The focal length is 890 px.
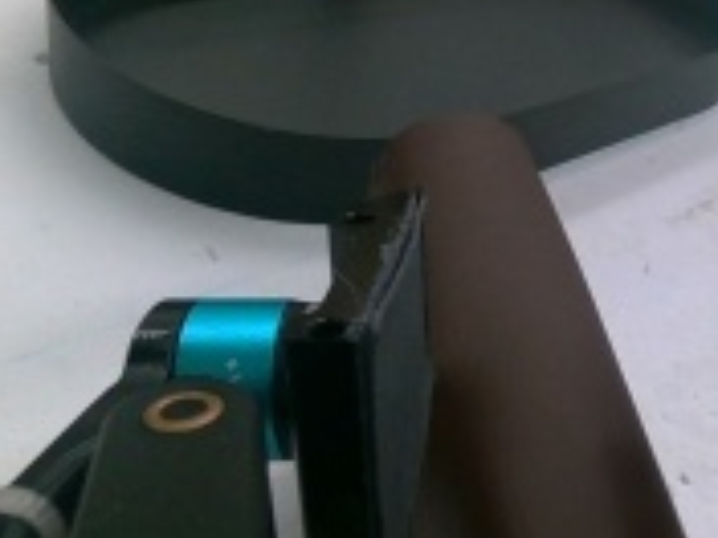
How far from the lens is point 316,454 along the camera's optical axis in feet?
0.260

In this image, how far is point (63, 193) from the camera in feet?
0.815

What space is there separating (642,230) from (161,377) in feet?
0.737

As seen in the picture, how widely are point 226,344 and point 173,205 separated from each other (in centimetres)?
17.3

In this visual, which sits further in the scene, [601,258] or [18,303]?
[601,258]

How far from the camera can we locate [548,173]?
0.293 metres

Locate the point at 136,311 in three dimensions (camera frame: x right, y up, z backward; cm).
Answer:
(-5.1, -1.0, -22.1)

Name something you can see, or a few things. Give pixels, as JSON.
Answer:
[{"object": "case", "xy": [528, 442]}, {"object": "tray wall", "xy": [267, 112]}]

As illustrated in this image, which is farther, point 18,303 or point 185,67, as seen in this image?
point 185,67

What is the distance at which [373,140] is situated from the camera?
23.8 cm

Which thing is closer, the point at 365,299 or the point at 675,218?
the point at 365,299

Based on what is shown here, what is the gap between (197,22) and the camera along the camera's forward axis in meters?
0.324

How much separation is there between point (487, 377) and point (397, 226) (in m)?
0.024

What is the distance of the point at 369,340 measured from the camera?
0.077 m

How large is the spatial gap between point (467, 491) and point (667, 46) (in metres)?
0.342

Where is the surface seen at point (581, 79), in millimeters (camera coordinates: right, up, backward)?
(90, 77, -348)

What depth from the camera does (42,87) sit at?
0.282 metres

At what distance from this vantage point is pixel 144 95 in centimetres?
23.9
